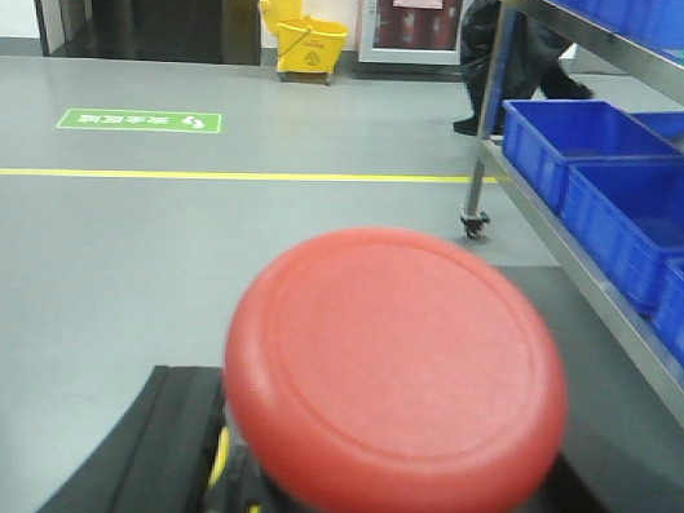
When you look at this picture and think about how far things are from the camera, which would you say is nearer, the spot at [291, 341] or the spot at [8, 367]?

the spot at [291, 341]

Which of the spot at [622, 321] and the spot at [511, 220] is the camera farther from?

the spot at [511, 220]

So which is further, the spot at [621, 5] or the spot at [524, 423]?

the spot at [621, 5]

What's the camera depth reading for the spot at [366, 35]? Round it.

3.9 m

What is the direct line distance between the spot at [511, 220] and the spot at [524, 423]? Round it.

2.5 m

